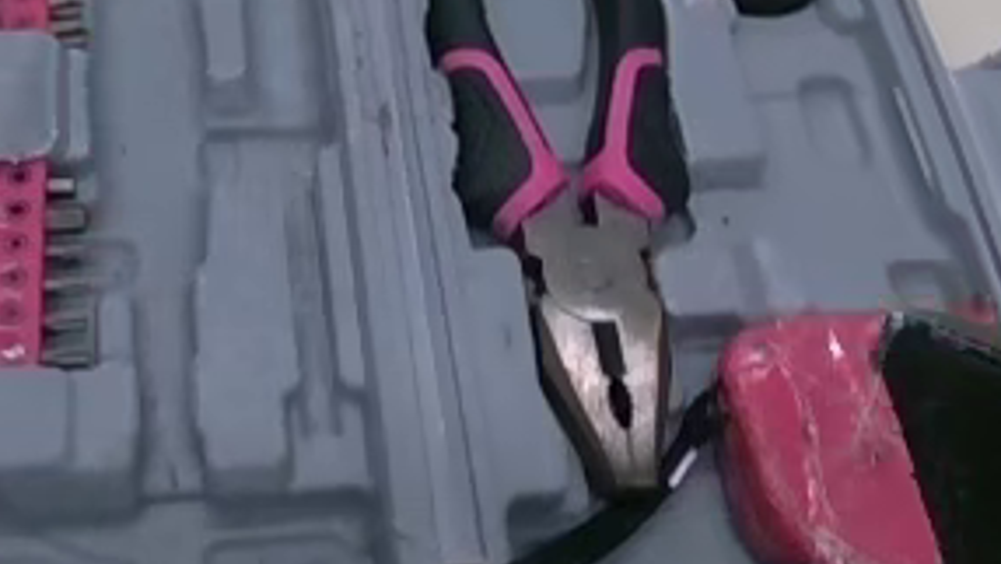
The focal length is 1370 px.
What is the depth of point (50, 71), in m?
0.280
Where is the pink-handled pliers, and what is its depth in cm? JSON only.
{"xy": [579, 229], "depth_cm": 28.0}
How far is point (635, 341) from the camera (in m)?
0.268
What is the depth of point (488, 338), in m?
0.265
